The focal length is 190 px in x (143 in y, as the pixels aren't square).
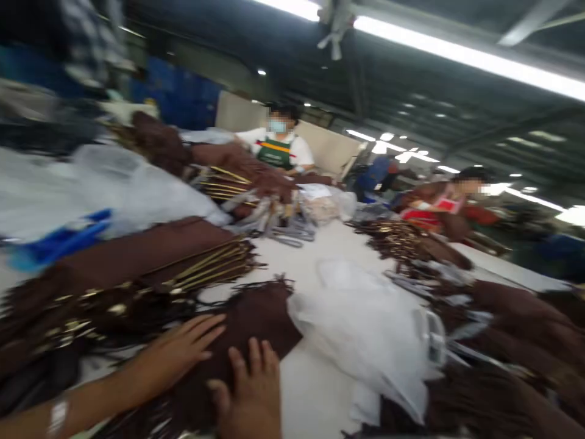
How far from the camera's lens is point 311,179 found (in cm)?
135.1

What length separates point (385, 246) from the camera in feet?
3.23

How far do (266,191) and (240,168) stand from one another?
8.47 inches

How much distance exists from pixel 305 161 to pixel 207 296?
1581 millimetres

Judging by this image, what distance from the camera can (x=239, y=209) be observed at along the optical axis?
0.75m

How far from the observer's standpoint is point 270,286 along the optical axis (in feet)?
1.85

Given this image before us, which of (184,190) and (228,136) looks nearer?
(184,190)

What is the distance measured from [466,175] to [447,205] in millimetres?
353

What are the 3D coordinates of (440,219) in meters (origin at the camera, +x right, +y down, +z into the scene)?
(1.249, 0.003, 1.507)

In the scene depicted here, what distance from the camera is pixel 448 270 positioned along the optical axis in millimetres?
804

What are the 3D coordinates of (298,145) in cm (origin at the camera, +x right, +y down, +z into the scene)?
(5.6, -83.3, 163.2)

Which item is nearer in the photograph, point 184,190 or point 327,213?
point 184,190

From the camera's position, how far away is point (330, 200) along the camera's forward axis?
0.99 meters

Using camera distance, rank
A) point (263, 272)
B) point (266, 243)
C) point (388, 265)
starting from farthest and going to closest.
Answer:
point (388, 265), point (266, 243), point (263, 272)

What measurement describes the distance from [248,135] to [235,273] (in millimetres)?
1560

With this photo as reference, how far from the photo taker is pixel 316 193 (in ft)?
3.29

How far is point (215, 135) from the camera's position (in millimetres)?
1417

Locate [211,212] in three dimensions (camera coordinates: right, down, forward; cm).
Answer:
(-28.3, -3.0, 69.9)

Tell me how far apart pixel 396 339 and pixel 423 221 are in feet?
4.86

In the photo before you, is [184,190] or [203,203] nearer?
[184,190]

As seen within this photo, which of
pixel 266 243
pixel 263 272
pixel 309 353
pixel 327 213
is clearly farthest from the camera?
pixel 327 213

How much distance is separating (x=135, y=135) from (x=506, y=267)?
243.6 cm

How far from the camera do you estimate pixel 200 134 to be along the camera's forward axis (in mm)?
1364
